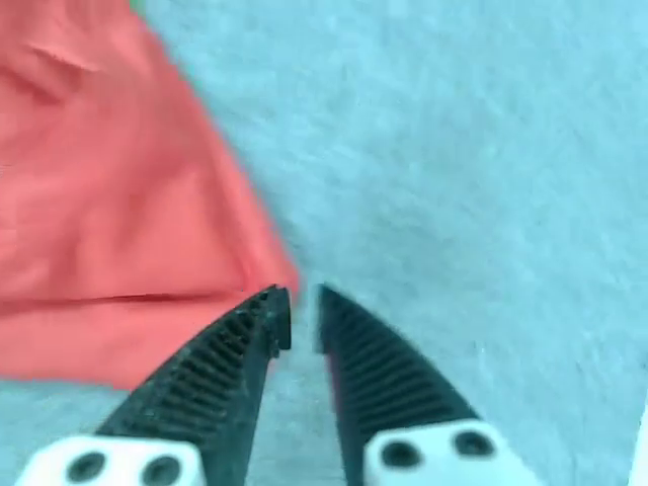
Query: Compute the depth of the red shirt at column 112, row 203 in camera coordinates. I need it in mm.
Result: Maybe 232 millimeters.
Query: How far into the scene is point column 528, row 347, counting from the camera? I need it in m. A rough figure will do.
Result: Somewhere near 0.33 meters.
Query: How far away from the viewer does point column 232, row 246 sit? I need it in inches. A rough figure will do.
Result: I'd estimate 10 inches.
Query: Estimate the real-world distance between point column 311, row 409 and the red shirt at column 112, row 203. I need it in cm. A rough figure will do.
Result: Best guess: 16 centimeters.
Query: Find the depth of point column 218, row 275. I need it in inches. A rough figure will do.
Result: It's roughly 10 inches from the lens.
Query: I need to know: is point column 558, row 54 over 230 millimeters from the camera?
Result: yes
